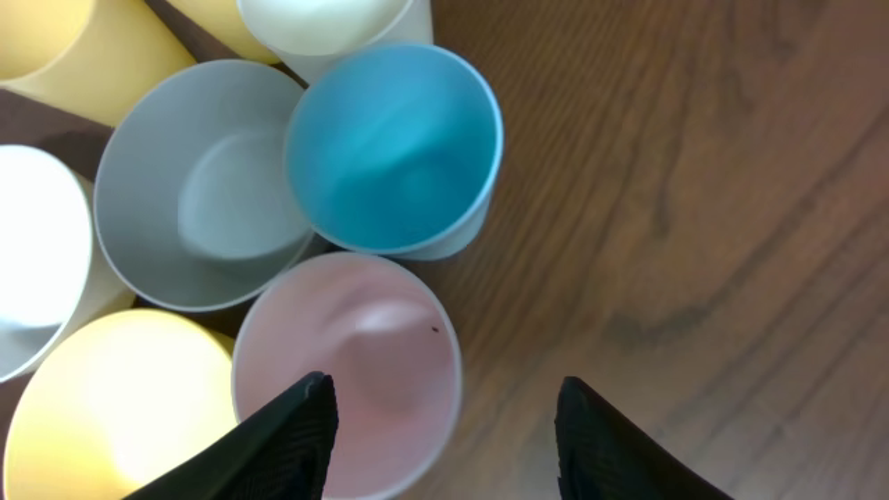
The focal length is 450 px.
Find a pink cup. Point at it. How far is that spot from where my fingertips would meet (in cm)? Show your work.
Where the fingertips would meet: pixel (439, 413), depth ~ 9.5 cm
Pink cup: pixel (347, 318), depth ~ 20.8 cm
Ahead = object depth - fingertip depth = 20.8 - 9.5 = 11.3 cm
Right of the fingertips ~ -4.2 cm
Down from the fingertips ~ -0.2 cm
Straight-line distance = sqrt(ahead**2 + right**2 + down**2) = sqrt(11.3**2 + (-4.2)**2 + (-0.2)**2) = 12.1 cm
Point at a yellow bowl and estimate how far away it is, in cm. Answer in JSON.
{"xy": [125, 409], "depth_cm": 23.1}
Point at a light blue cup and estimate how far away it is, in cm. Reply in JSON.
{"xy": [393, 153], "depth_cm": 22.0}
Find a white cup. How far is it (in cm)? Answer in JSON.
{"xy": [63, 289], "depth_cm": 25.8}
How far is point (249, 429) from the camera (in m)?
0.067
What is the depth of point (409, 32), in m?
0.171
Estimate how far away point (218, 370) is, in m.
0.233
